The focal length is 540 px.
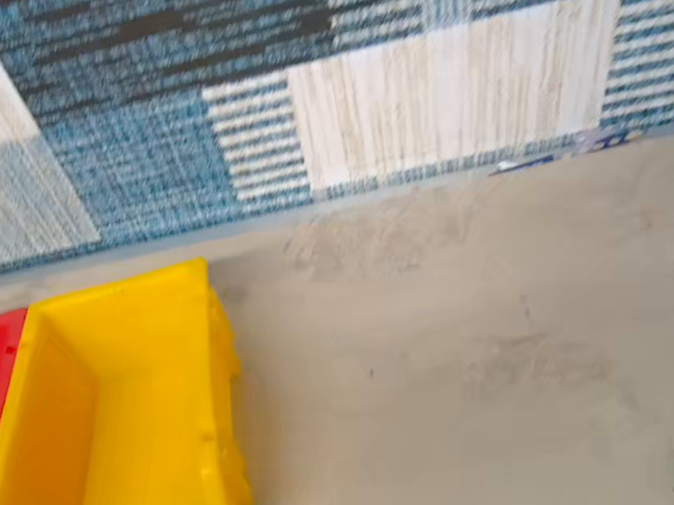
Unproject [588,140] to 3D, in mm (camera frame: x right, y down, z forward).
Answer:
(217, -89, 502)

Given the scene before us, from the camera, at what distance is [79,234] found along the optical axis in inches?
20.19

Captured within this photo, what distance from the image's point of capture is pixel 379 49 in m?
0.441

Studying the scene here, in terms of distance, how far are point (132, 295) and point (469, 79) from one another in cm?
31.2

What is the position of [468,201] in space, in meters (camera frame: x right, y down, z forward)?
(0.105, -0.037, 0.456)

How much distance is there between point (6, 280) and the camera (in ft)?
1.687

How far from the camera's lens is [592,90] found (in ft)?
1.579

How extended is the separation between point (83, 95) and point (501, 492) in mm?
405

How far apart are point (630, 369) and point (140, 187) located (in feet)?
1.337

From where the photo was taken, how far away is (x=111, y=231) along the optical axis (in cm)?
51.4

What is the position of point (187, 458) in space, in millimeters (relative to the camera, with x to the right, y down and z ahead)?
(-96, 124, 332)

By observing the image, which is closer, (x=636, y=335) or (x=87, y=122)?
(x=636, y=335)

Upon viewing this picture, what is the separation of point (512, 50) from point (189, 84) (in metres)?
0.258

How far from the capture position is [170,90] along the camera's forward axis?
43.9 cm

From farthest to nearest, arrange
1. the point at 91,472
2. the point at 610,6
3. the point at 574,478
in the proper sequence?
the point at 610,6 → the point at 91,472 → the point at 574,478

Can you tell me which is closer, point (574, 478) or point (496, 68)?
point (574, 478)

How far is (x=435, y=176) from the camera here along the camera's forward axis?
511mm

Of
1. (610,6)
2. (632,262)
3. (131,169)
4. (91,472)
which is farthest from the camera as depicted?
(131,169)

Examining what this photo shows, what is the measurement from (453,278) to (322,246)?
0.356 feet

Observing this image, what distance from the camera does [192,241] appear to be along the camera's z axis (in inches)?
19.99

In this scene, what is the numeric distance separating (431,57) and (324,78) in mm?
86

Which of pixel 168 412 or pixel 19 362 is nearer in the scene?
pixel 19 362

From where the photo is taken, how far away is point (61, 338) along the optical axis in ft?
1.130
